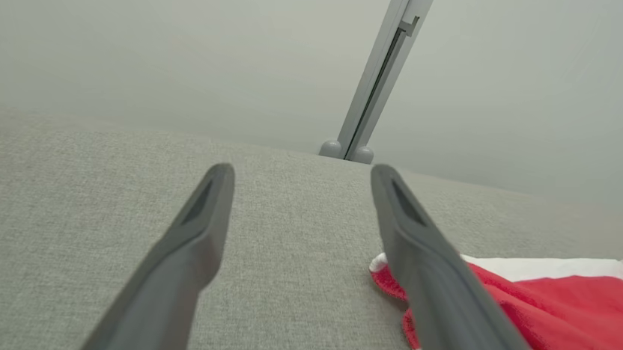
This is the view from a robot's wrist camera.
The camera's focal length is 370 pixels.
Between the spot at pixel (x=519, y=134) and the spot at pixel (x=39, y=176), what's closest to the camera? Answer in JSON.
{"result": "spot at pixel (x=39, y=176)"}
Give me the range from the camera to the spot at pixel (x=119, y=190). I need it in inches. Answer in JSON.
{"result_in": 10.5}
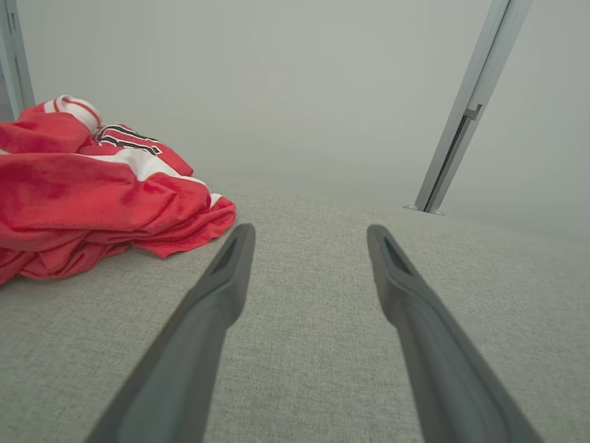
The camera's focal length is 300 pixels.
Give me the range from the camera to the spot at pixel (x=42, y=78). I need it in inches. Answer in JSON.
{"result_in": 28.4}
